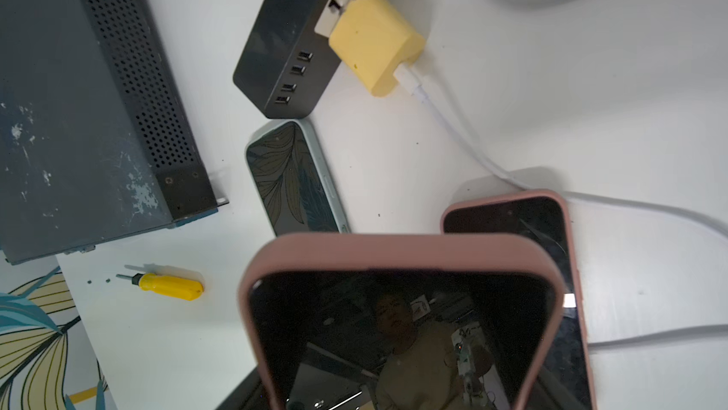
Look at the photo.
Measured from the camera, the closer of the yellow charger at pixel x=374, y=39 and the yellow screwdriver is the yellow charger.
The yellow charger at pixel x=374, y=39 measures 0.045 m across.
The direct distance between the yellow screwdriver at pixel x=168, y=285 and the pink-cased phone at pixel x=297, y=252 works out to 0.370 m.
